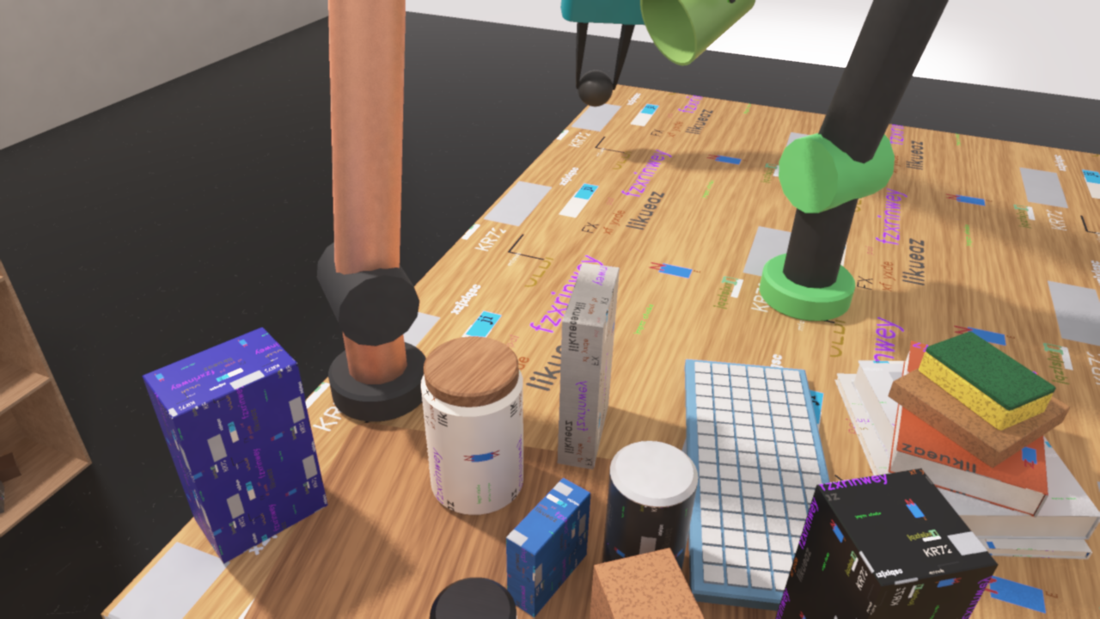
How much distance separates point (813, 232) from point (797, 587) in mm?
508

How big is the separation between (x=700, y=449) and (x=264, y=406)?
398 millimetres

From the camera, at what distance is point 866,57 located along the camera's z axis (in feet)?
2.583

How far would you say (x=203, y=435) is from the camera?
0.588 meters

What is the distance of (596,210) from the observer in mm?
1186

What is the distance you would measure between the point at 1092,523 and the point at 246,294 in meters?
2.434

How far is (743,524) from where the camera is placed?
0.686m

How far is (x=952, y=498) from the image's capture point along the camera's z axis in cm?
68.2

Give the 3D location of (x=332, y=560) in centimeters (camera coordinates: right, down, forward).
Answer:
(-18.4, 21.2, 66.5)

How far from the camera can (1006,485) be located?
0.664 m

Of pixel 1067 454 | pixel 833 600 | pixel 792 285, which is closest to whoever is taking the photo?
pixel 833 600

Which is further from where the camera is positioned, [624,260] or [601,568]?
[624,260]

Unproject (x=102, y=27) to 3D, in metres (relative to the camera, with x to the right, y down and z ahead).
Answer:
(-2.160, -1.363, 3.809)

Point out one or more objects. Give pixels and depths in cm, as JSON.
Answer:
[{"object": "ball", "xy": [595, 88], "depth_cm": 123.5}]

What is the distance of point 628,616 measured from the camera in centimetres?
52.5

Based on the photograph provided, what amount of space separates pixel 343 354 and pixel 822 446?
0.502 metres

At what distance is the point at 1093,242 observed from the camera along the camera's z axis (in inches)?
44.63

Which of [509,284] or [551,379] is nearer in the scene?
[551,379]
